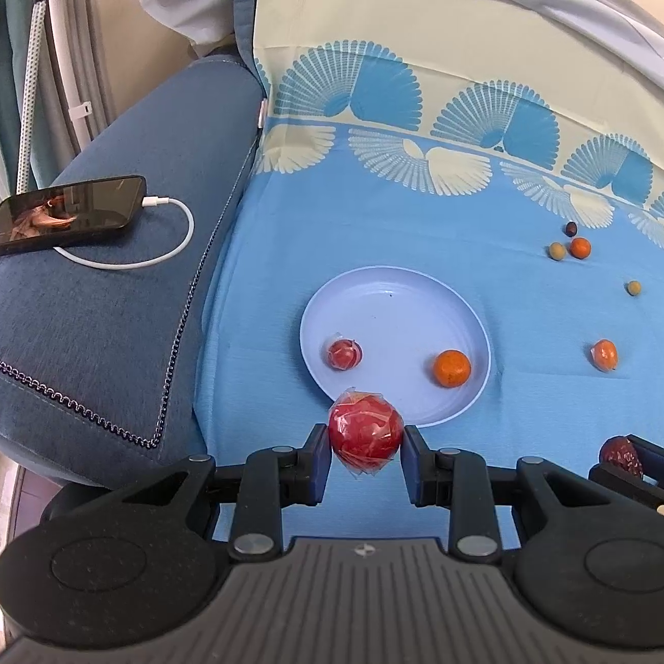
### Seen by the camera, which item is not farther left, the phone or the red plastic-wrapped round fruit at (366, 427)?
the red plastic-wrapped round fruit

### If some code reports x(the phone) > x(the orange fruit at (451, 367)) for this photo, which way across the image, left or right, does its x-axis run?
left

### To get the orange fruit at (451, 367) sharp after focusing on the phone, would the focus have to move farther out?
yes

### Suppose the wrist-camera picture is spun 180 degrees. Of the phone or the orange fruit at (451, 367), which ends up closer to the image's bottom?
the phone

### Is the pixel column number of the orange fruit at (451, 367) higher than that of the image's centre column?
yes

